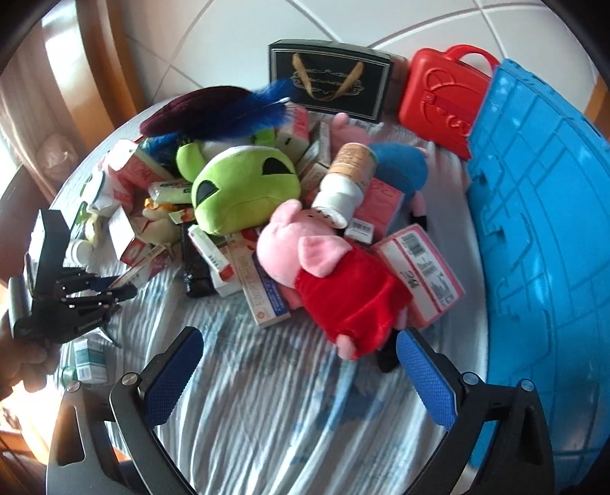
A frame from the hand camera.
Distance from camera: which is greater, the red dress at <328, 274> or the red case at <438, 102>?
The red case
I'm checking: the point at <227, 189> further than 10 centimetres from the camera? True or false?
True
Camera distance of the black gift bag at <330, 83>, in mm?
422 millimetres
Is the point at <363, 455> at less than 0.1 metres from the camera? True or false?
False
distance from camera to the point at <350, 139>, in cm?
32.4 centimetres
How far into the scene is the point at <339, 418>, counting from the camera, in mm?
216 millimetres
